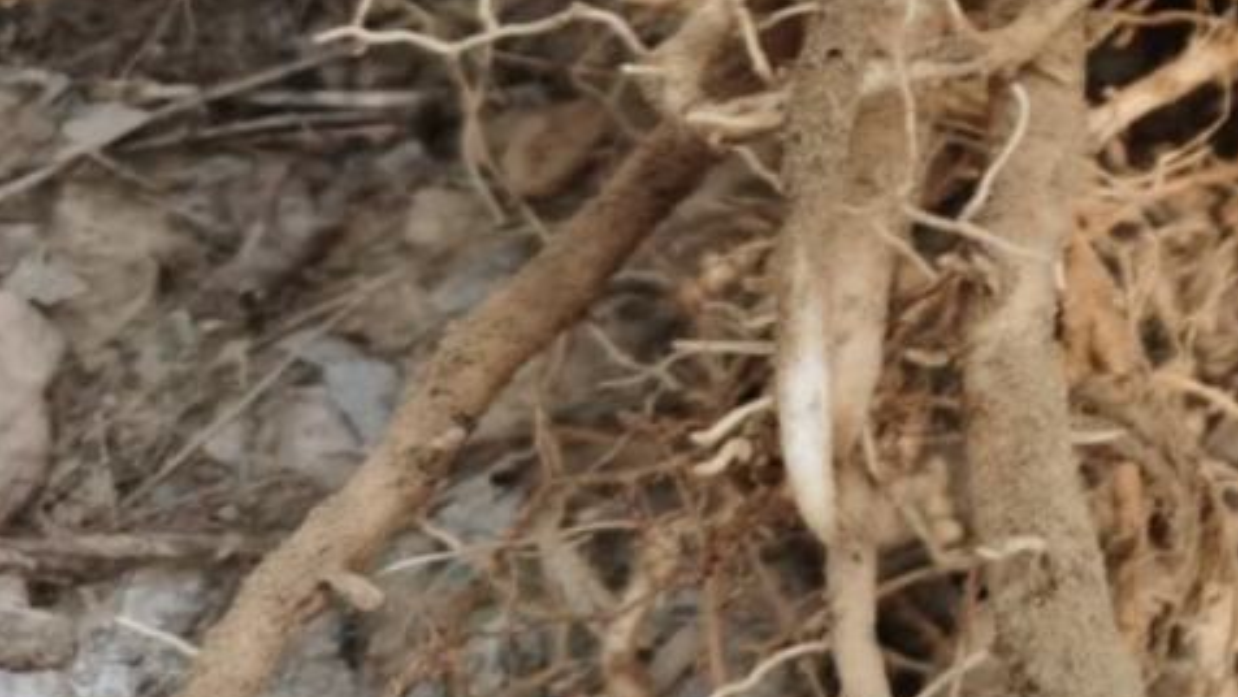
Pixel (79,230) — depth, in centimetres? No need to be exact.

35 centimetres or so.

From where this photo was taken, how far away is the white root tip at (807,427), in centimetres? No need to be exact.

Estimated at 29 centimetres.

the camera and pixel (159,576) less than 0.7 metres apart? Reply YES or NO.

YES

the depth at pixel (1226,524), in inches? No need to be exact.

It's 13 inches away.

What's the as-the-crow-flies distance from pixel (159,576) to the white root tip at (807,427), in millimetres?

I get 71 millimetres.

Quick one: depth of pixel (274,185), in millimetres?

356 millimetres from the camera.

